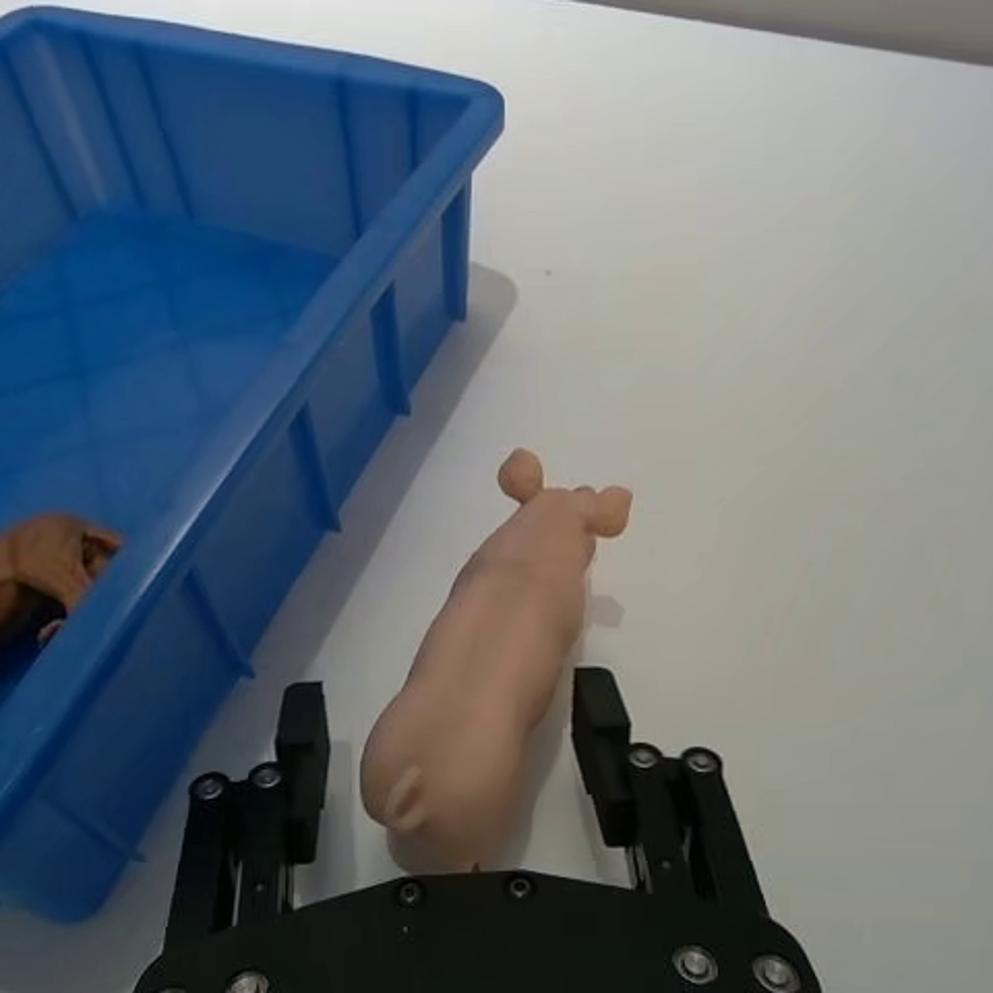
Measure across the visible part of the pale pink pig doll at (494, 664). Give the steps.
Physical size ≈ 2.7 cm
Edge pixels: (425, 639), (555, 687)
Size in pixels = sqrt((555 - 425)^2 + (687 - 639)^2) = 139 px
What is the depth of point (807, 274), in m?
0.290
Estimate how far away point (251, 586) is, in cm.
19.3
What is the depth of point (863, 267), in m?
0.291
